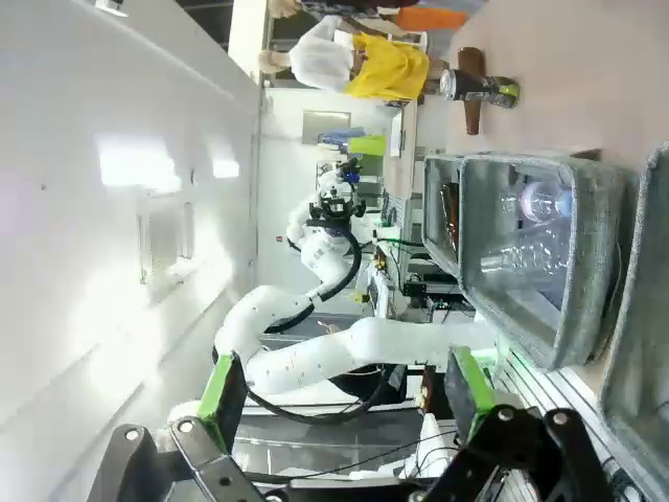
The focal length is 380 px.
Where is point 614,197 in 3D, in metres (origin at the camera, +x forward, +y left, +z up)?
(0.276, -0.257, 0.056)

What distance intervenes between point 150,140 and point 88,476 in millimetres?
2548

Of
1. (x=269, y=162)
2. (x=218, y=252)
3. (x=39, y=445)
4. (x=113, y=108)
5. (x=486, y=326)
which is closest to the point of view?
(x=486, y=326)

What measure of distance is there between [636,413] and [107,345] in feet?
9.027

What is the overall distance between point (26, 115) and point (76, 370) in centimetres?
151.8

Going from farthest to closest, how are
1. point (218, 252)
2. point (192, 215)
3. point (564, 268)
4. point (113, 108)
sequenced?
point (218, 252)
point (192, 215)
point (113, 108)
point (564, 268)

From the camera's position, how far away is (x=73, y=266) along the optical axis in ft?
6.206

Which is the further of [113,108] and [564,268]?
[113,108]

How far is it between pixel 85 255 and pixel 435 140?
91.44 inches

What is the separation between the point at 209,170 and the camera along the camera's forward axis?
3980 millimetres

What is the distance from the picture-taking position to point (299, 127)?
18.513 ft

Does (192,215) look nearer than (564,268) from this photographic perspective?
No

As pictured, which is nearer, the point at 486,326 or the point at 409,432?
the point at 486,326

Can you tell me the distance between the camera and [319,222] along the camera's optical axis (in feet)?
3.511

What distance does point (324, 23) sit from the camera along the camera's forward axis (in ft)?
7.326

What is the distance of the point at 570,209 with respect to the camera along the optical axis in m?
0.363

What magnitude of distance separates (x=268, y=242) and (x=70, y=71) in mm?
4314

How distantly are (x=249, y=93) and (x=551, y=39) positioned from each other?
543.9 centimetres

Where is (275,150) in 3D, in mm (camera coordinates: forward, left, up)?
(5699, 921, 1689)

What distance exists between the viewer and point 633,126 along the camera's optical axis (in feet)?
0.936

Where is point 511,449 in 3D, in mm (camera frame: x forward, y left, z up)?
(83, -47, -51)

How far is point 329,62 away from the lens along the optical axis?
2.199m

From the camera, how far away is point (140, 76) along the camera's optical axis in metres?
2.378
